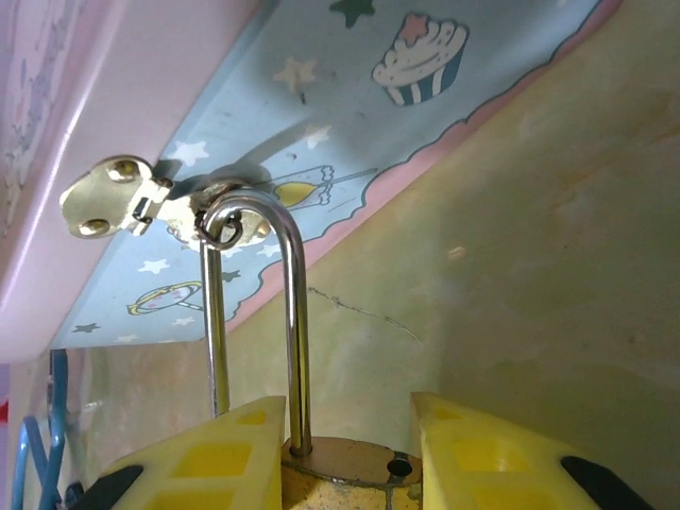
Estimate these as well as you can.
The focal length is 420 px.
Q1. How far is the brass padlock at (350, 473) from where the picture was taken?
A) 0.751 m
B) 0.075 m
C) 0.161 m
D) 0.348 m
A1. B

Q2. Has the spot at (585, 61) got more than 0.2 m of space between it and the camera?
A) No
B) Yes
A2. A

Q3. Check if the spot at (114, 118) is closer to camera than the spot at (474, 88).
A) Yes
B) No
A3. A

